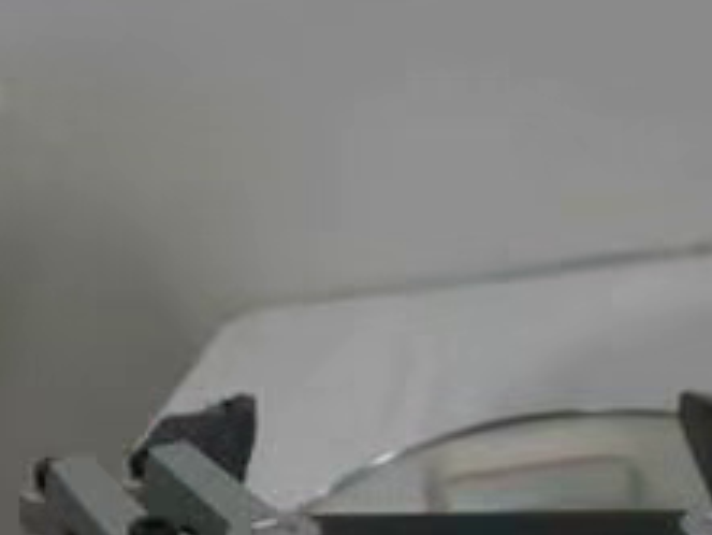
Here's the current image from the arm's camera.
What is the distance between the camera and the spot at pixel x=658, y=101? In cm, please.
70.6
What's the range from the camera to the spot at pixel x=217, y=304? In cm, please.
81.8
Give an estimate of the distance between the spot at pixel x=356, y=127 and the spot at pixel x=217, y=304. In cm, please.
17.8
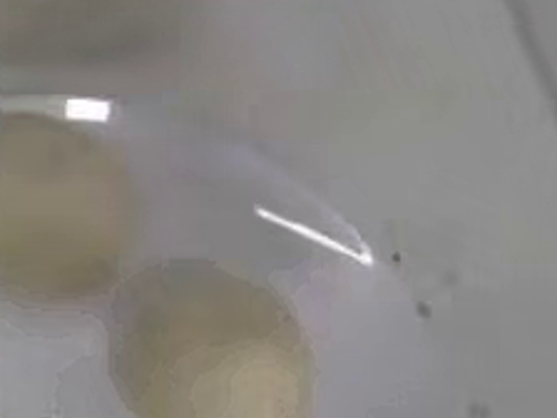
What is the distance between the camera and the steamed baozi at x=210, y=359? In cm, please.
35.5
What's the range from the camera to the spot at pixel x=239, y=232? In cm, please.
38.0
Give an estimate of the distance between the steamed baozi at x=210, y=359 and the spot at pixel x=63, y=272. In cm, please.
7.5
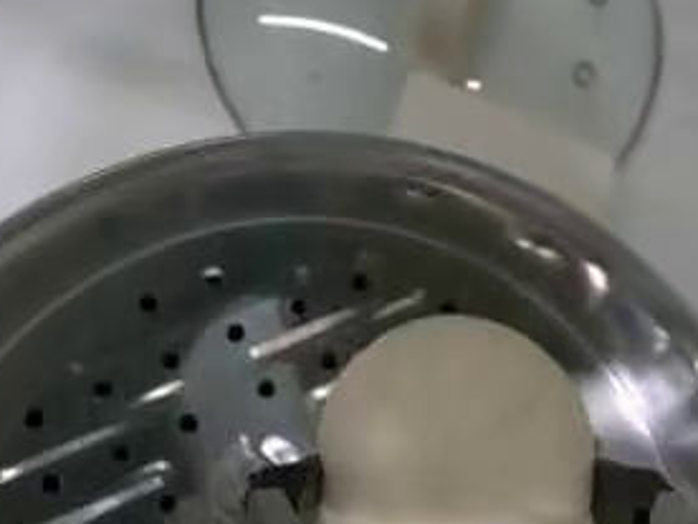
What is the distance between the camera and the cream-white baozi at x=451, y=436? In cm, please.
21.7
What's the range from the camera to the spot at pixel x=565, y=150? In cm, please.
27.9
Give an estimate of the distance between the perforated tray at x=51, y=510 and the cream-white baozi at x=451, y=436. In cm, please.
14.9
